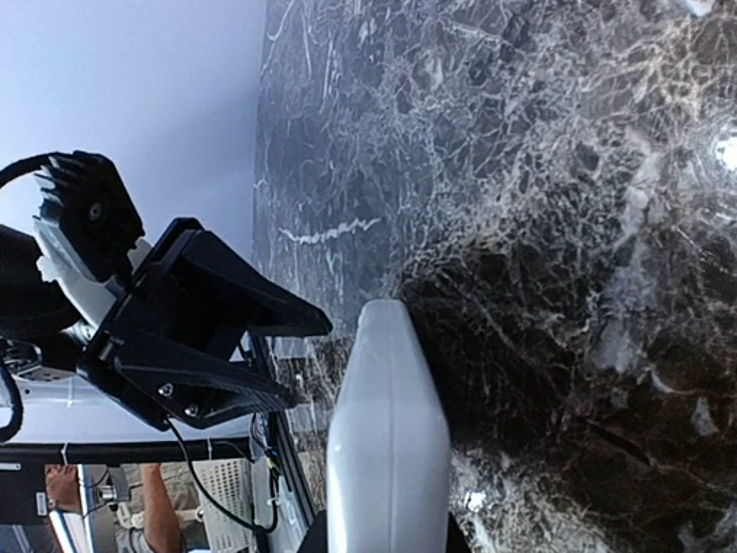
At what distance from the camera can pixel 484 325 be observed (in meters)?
0.136

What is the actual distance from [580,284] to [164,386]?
19.3 cm

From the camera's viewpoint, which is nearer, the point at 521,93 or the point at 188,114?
the point at 521,93

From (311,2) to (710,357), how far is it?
372mm

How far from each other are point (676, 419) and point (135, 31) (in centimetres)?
79.0

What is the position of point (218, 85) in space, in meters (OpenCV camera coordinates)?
(-0.224, -0.283, 0.682)

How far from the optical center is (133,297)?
0.720ft

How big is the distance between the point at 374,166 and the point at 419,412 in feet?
0.555

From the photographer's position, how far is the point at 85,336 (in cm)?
25.4

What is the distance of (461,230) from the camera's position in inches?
5.79

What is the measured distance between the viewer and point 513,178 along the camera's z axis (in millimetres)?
120

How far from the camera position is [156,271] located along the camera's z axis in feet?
0.742

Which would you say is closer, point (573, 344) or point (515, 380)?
point (573, 344)

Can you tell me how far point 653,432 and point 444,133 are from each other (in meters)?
0.112

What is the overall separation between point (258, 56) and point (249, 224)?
257 mm

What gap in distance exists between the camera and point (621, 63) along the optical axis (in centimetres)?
8.3

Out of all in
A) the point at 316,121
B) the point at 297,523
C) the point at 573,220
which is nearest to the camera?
the point at 573,220

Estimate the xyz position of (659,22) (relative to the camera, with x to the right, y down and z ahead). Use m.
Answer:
(0.053, -0.047, 0.072)

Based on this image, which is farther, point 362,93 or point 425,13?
point 362,93

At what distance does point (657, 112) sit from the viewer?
0.250 feet

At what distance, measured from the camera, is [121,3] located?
61.1 cm

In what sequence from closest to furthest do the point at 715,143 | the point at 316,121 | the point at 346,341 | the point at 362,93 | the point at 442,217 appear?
the point at 715,143 < the point at 442,217 < the point at 362,93 < the point at 346,341 < the point at 316,121

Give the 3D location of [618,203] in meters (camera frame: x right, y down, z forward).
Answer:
(0.048, -0.014, 0.087)
